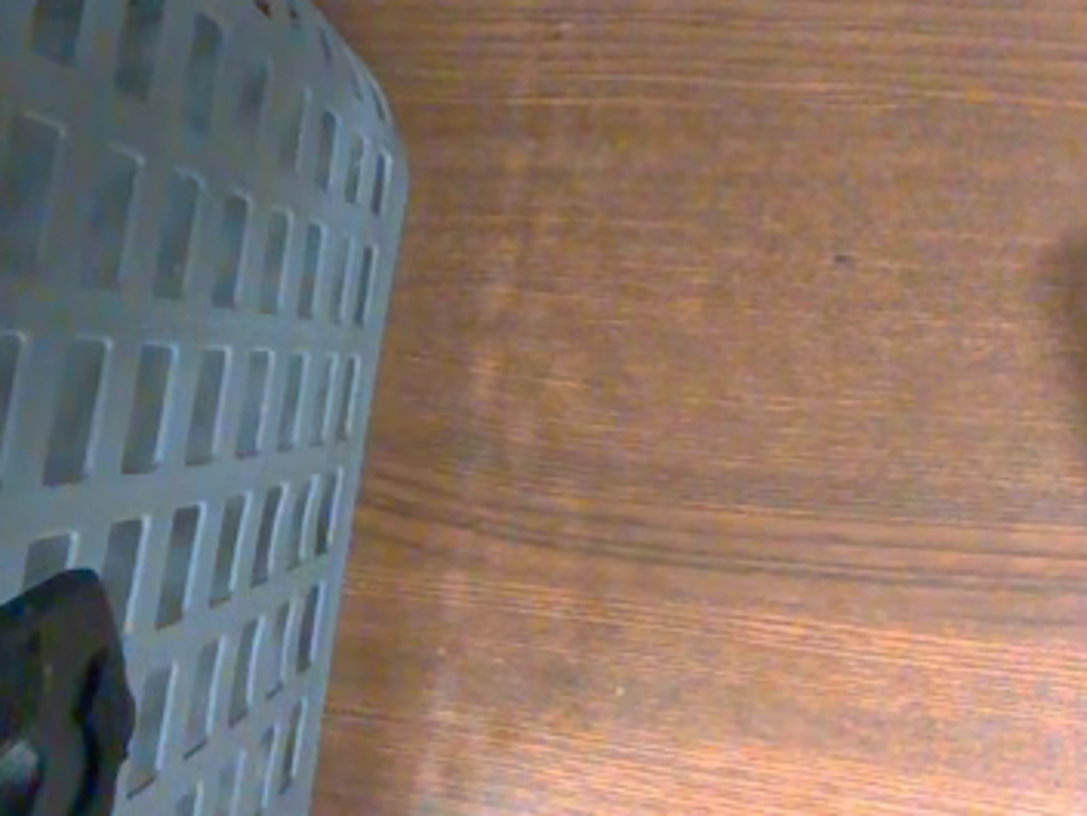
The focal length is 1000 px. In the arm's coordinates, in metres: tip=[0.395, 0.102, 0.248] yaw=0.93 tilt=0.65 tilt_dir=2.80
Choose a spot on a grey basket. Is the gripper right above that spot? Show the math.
Grey basket: pixel (38, 337)
Spot straight below the gripper: (775, 483)
Gap right in the image ≈ -0.115 m
Gap up in the image ≈ 0.033 m
Image right, in the arm's axes = (cos(yaw), sin(yaw)) = (cos(0.93), sin(0.93)) = (0.598, 0.802)
Image up, in the arm's axes = (-sin(yaw), cos(yaw)) = (-0.802, 0.598)
Move = gap right × image right + gap up × image up = -0.115 × (0.598, 0.802) + 0.033 × (-0.802, 0.598) = (-0.095, -0.072) m
Target = tip + move = (0.395, 0.102) + (-0.095, -0.072) = (0.300, 0.030) m
Length of the move = √((-0.095)² + (-0.072)²) = 0.119 m
Lined up (within 0.02 m)? 0.119 ≥ 0.02, so no
